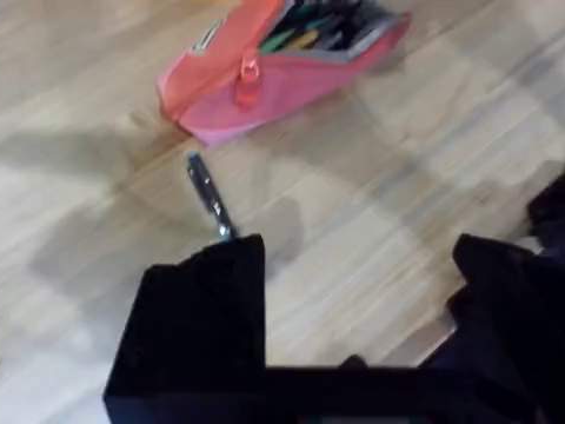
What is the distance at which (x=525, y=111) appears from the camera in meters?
0.563

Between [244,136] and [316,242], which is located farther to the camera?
[316,242]

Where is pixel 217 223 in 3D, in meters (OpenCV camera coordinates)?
(-0.062, 0.011, 0.402)

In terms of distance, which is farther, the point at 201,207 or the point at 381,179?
the point at 381,179

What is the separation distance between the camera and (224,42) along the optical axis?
0.335 meters

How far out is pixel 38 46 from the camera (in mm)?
336

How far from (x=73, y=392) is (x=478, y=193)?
1.607 ft

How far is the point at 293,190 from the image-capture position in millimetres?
434

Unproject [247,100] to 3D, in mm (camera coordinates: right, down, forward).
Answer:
(-28, -90, 348)

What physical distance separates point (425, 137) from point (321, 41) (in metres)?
0.175

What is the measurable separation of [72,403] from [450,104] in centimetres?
49.9

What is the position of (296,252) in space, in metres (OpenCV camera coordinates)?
(0.014, 0.042, 0.439)

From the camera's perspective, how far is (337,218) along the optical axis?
457mm

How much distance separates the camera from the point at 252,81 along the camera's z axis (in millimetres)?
331

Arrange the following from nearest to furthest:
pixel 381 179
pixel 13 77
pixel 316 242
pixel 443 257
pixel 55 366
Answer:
pixel 13 77, pixel 55 366, pixel 316 242, pixel 381 179, pixel 443 257

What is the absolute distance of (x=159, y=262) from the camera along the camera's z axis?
383 mm

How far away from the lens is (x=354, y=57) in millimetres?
378

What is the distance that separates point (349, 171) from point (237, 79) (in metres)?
0.178

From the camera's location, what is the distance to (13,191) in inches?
13.12

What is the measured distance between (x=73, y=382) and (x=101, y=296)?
77mm

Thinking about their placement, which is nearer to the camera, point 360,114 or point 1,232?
point 1,232

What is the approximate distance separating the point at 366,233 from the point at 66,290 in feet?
0.991

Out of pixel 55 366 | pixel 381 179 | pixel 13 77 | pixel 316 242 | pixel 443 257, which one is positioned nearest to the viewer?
pixel 13 77
